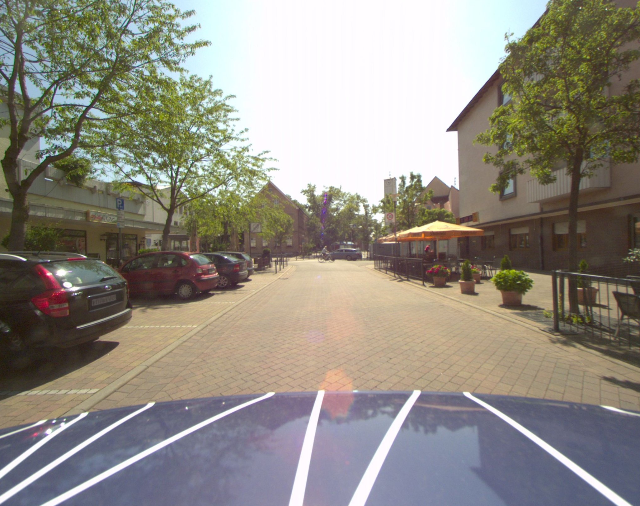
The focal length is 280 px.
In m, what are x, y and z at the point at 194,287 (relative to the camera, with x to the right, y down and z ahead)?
(-3.76, 1.04, 8.58)

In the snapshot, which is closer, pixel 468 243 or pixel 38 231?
pixel 38 231

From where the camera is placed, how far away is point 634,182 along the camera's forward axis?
969cm

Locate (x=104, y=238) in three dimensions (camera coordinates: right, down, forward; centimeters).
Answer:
(-1246, -83, 1648)

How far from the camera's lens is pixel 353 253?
1290 inches

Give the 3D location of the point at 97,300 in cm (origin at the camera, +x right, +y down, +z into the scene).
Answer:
(-326, 68, 419)

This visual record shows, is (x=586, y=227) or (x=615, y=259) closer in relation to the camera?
(x=615, y=259)

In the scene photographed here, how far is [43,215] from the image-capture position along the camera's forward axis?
36.3 ft

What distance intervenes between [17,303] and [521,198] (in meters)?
20.0

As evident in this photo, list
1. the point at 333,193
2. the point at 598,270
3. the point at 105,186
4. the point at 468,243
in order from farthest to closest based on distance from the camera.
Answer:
the point at 333,193, the point at 468,243, the point at 105,186, the point at 598,270

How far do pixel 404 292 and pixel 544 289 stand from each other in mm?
4369

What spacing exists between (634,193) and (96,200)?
24.4m

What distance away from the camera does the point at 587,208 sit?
424 inches

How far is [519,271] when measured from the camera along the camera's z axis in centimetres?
1443

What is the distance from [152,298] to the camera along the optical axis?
8636 millimetres

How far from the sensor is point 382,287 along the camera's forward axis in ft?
36.6

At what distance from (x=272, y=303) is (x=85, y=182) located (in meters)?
13.1

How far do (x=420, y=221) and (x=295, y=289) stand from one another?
14.6 m

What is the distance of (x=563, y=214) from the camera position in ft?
42.2

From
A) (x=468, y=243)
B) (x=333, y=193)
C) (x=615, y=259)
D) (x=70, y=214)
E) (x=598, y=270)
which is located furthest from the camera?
(x=333, y=193)

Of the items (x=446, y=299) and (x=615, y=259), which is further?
(x=615, y=259)

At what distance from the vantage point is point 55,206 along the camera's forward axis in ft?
45.2

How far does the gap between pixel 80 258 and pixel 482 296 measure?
62.6 feet
